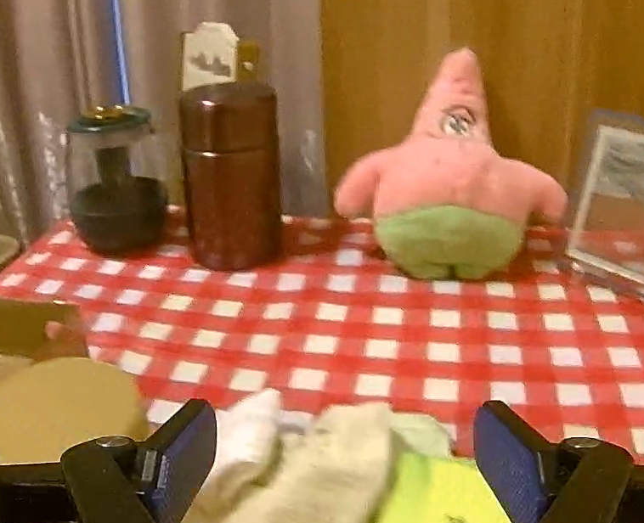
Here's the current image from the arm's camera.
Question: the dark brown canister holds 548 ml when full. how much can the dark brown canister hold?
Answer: 548 ml

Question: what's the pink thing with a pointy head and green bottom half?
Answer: a plush toy

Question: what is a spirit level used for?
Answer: it's used to check whether a surface is perfectly horizontal or vertical.

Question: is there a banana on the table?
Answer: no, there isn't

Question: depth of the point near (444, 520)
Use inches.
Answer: About 10.9 inches from the camera.

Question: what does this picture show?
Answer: a gripper is over a table with a checked tablecloth, holding a pink and green plush toy, a dark brown canister, a glass container with a dark base, a clear frame and some cloths.

